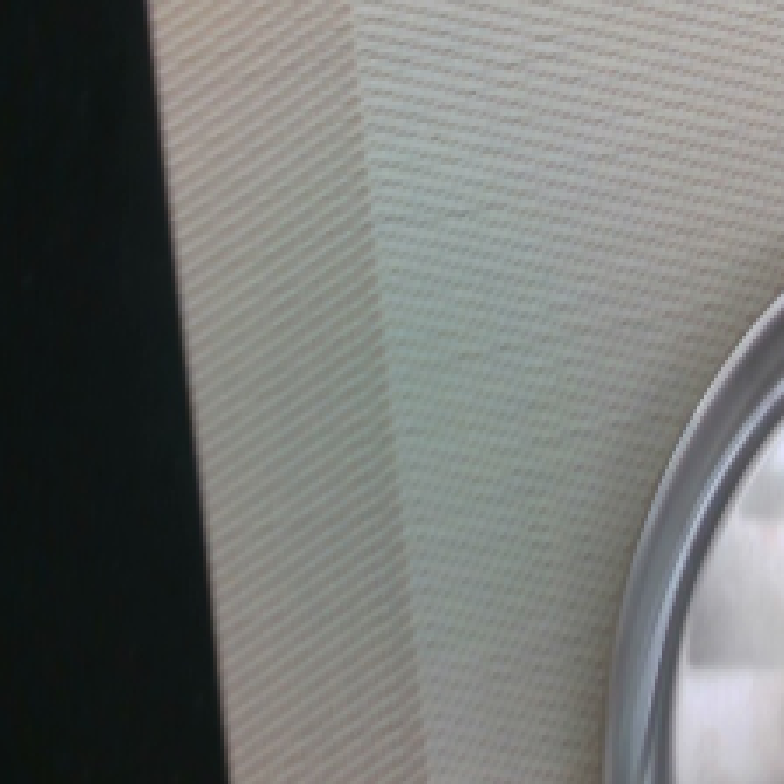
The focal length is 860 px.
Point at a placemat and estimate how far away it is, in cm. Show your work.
Pixel: (491, 351)
Edge pixels: (194, 391), (701, 391)
Apparent size = 701 − 194 = 507 px
True size ≈ 11.0 cm
Distance from the camera = focal length × true size / apparent size = 860 × 11.0 / 507 = 18.7 cm
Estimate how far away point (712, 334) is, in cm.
18.8
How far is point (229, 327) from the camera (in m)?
0.19
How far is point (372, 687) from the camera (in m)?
0.18
